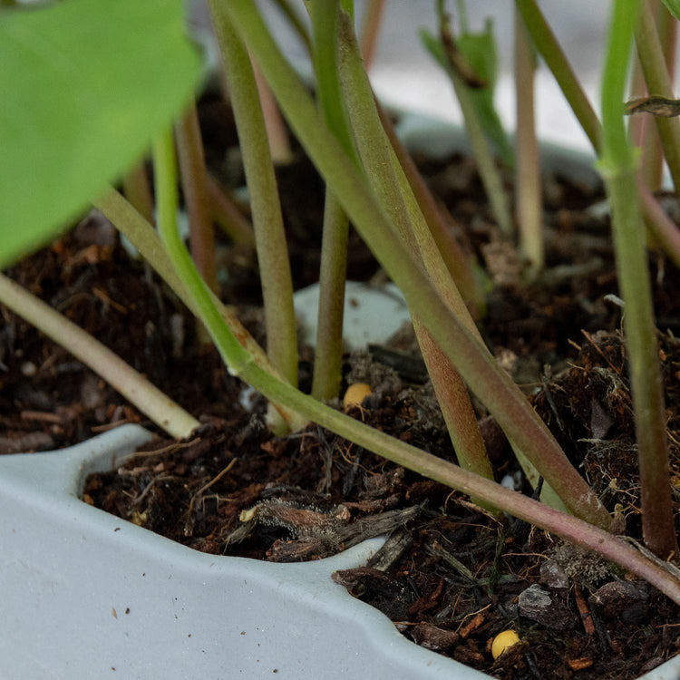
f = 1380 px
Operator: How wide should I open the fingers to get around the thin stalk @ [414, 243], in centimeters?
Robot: 0.3 cm
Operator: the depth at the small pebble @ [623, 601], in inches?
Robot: 6.8 in
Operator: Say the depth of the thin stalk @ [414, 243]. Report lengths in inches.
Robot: 7.2 in
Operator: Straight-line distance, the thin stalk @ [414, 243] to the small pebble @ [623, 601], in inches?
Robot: 2.1 in
